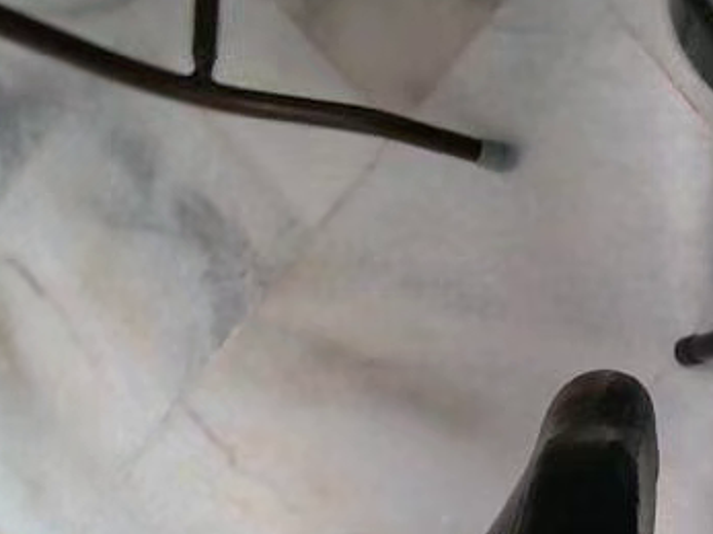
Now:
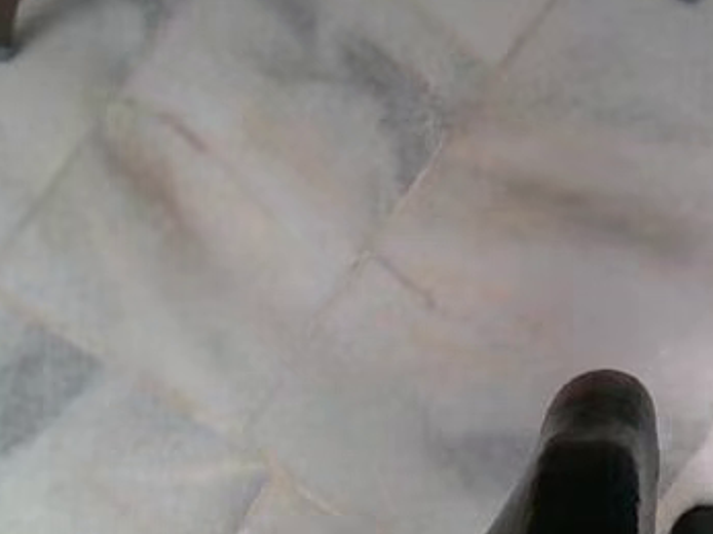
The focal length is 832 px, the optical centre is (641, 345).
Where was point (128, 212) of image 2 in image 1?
out of view
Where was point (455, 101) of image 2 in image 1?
[273, 260]
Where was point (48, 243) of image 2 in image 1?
out of view
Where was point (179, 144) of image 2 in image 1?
[20, 286]
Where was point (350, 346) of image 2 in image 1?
[155, 496]
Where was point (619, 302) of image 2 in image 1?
[407, 472]
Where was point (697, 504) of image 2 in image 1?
out of view
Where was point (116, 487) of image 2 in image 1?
out of view
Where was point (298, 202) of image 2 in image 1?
[122, 351]
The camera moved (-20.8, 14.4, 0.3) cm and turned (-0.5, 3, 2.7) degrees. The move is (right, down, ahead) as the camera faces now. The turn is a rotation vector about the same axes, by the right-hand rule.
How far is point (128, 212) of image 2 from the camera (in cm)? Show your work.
Same point in image 1: out of view, so can't triangulate
Depth by eye ≈ 71.9 cm
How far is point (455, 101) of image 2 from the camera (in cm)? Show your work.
Same point in image 1: (273, 260)
Lens distortion: small
With the camera's turn undone = (273, 260) rotated by (0.5, -3, -2.7) degrees = (215, 269)
Parallax in x = 215 − 455 = -240 px
Pixels from centre = 215 − 641 = -426 px
Depth = (focal length × move right − pixels from centre × move ahead) ÷ parallax = (832 × (-20.8) − (-426) × 0.3) ÷ (-240) = (-17305.6 − (-127.8)) ÷ (-240) = -17177.8 ÷ (-240) = 71.6 cm
